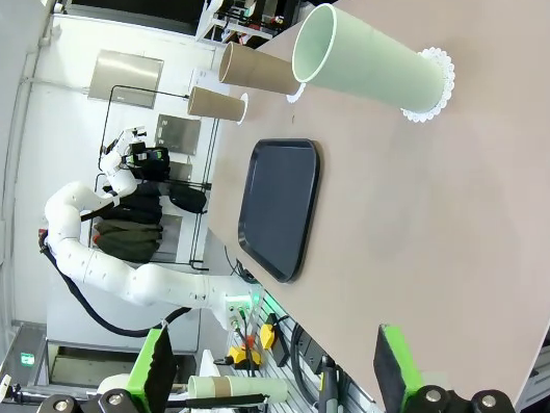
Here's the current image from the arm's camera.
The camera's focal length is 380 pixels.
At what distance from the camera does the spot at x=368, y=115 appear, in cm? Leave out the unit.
52.5
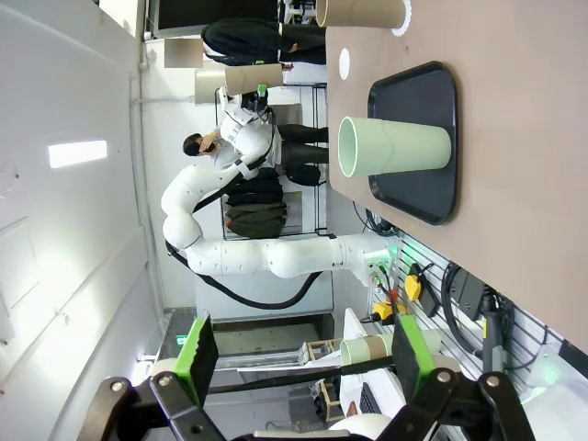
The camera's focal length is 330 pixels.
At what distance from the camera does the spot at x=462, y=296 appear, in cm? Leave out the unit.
65.8
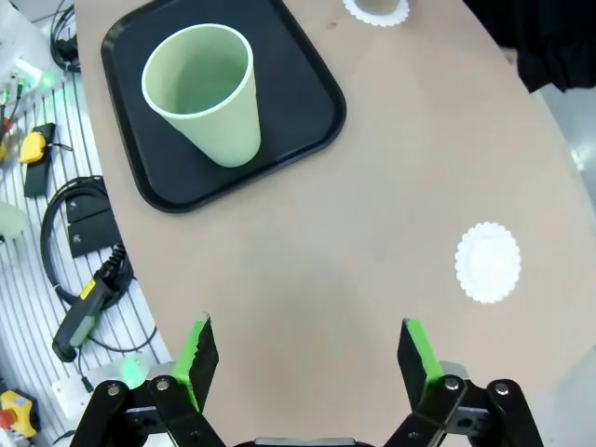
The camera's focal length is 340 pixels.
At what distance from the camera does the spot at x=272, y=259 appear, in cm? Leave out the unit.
36.9
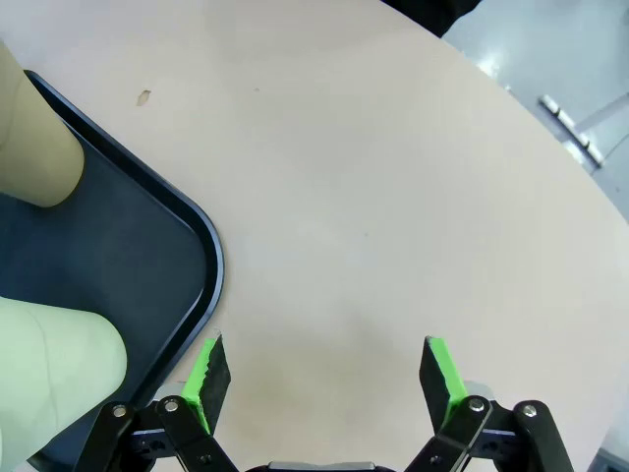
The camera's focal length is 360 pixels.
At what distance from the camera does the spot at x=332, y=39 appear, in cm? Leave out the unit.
29.1
